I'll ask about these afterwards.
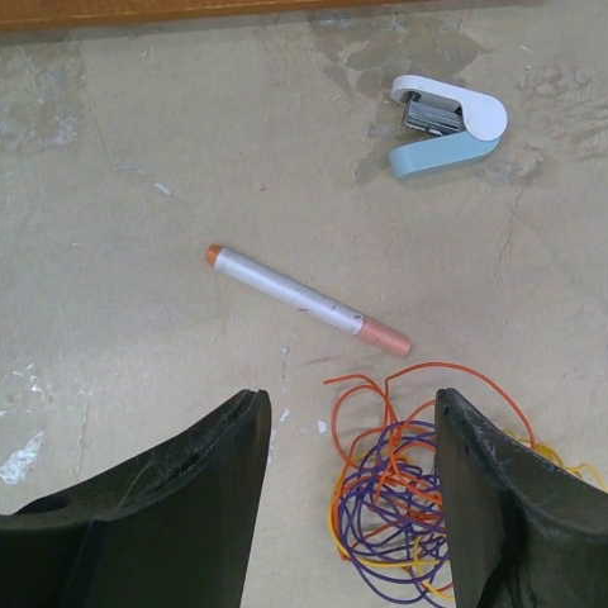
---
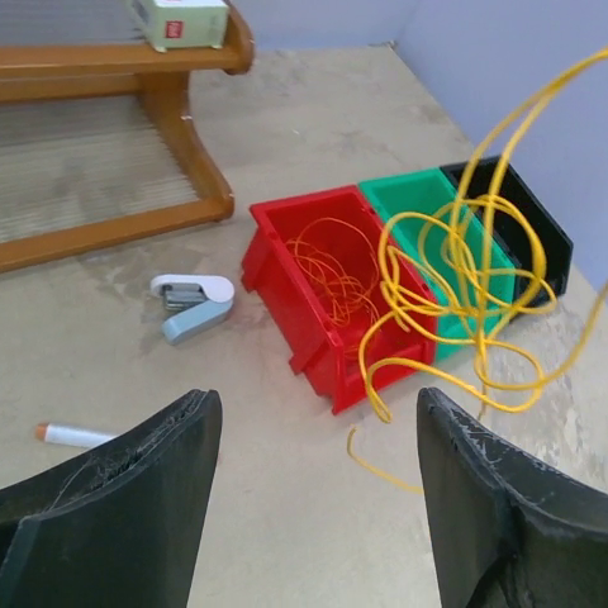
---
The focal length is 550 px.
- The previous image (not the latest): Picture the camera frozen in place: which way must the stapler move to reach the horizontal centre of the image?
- Left.
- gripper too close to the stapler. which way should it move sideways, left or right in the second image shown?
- Right.
